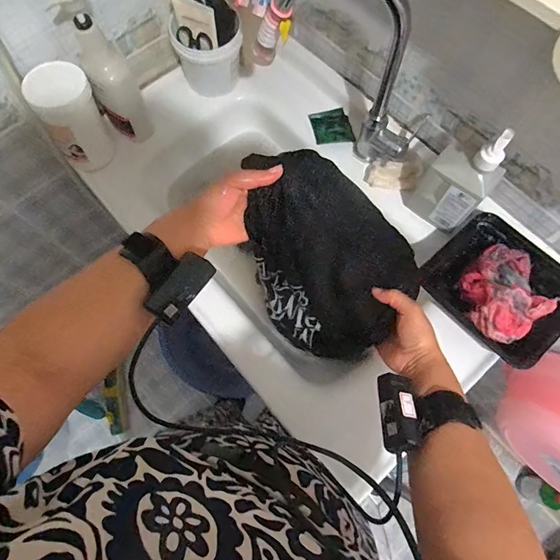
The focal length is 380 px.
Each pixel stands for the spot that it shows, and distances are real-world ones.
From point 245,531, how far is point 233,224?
0.291 metres

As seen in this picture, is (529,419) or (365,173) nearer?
(365,173)

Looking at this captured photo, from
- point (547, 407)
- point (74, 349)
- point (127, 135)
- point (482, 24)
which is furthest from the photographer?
point (547, 407)

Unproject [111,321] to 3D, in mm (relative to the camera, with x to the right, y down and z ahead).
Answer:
(-157, 38, 352)

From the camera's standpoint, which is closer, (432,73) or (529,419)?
(432,73)

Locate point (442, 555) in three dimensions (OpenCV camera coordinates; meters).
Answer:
(0.121, 0.208, 0.300)

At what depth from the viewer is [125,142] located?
700 mm

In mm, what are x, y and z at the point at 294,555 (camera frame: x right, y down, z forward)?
(9, 172, 244)

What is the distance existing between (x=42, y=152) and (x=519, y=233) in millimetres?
850

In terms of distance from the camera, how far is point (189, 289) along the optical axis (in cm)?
36.2

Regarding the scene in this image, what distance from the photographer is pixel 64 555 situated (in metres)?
0.186

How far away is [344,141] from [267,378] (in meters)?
0.454

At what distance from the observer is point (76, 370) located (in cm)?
32.4

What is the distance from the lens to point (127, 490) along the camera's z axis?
0.784 ft

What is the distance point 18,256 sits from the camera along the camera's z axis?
86.4 centimetres

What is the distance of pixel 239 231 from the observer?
0.441 metres

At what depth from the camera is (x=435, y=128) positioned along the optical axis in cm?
65.0

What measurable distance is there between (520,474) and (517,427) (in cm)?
55.9

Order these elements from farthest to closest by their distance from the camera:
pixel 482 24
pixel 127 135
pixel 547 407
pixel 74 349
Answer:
1. pixel 547 407
2. pixel 127 135
3. pixel 482 24
4. pixel 74 349

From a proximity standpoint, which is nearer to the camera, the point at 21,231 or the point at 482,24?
the point at 482,24

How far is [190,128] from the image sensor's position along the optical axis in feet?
2.467

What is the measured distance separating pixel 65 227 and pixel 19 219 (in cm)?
10.8

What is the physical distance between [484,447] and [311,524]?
0.569 feet
